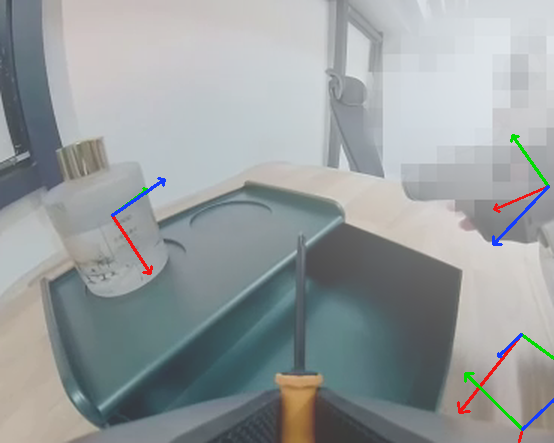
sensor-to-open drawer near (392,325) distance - 0.167 metres.
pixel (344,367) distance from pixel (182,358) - 0.114 metres.
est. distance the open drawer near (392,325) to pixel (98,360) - 0.213 metres.
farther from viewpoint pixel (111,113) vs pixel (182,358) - Pixel (111,113).
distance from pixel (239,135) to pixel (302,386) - 1.088 metres.
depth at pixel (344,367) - 0.138 metres.
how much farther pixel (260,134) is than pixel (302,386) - 1.073 metres.
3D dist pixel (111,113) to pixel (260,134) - 0.692 metres.
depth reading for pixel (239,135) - 1.052 metres.
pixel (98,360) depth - 0.085 metres.
